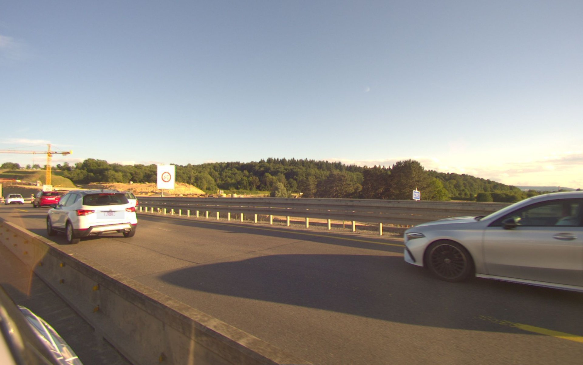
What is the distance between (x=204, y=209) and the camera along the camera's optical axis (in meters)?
16.2

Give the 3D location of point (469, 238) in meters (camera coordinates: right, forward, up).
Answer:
(2.88, 4.78, -0.86)

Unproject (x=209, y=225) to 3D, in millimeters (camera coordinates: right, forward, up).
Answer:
(-3516, 13758, -1945)

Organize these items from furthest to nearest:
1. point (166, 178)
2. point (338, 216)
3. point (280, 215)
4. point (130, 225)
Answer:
point (166, 178) > point (280, 215) > point (338, 216) > point (130, 225)

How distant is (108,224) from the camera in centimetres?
723

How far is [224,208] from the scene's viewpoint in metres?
14.9

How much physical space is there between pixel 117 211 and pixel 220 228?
5011 mm

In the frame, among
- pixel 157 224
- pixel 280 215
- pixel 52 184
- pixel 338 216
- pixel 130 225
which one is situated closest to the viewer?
pixel 130 225

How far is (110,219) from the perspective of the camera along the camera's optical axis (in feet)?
24.1

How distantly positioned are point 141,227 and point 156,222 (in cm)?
44

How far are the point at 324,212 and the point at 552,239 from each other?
7.37m

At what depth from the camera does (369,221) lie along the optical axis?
9887mm

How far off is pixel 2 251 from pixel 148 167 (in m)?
13.0

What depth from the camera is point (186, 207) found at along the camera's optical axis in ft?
57.4

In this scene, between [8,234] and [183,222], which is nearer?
[8,234]

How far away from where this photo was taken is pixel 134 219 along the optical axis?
7891 millimetres

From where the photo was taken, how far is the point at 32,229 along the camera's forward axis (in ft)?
42.7

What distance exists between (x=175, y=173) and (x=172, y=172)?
16 centimetres

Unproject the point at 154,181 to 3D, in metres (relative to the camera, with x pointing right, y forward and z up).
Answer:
(-8.93, 20.38, -0.01)

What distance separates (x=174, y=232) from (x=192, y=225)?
105 inches

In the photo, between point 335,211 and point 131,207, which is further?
point 335,211

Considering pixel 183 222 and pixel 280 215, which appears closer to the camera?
pixel 280 215

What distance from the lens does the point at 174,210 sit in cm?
2081
